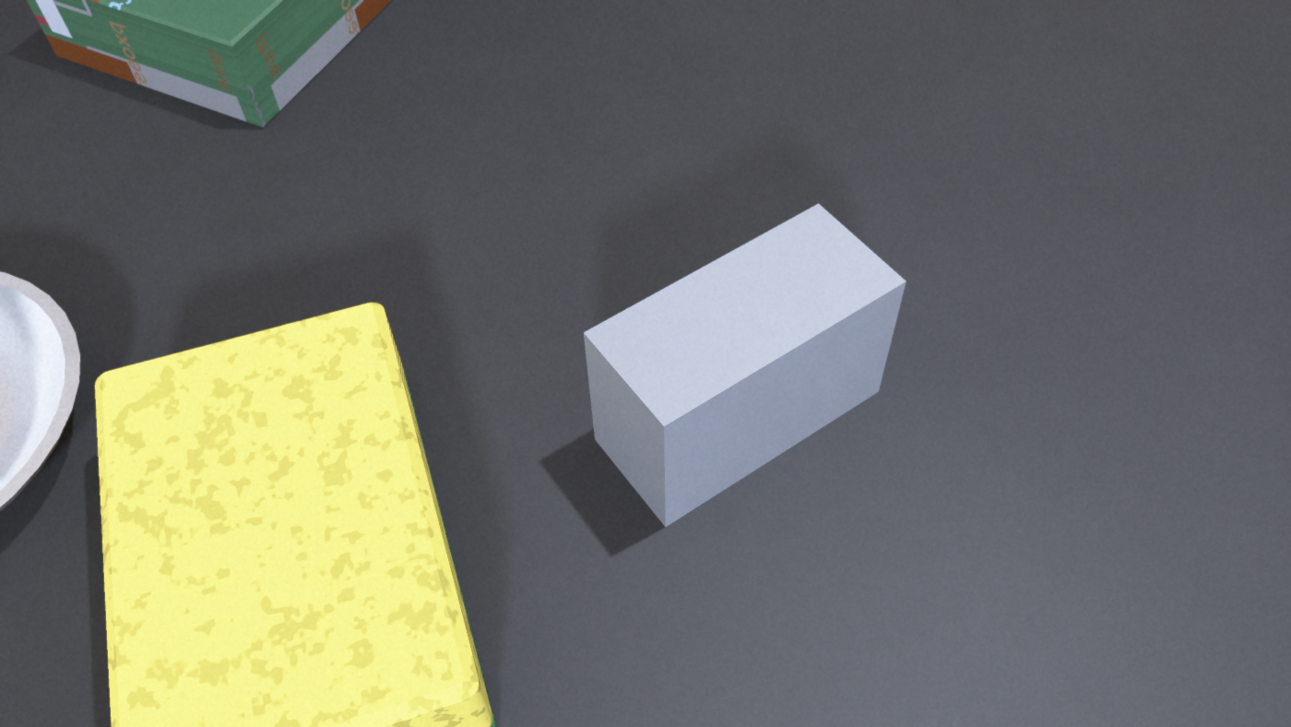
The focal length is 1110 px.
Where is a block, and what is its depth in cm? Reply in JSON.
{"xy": [740, 360], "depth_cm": 20.0}
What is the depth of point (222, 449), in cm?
20.2
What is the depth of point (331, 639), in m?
0.179
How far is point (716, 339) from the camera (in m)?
0.203
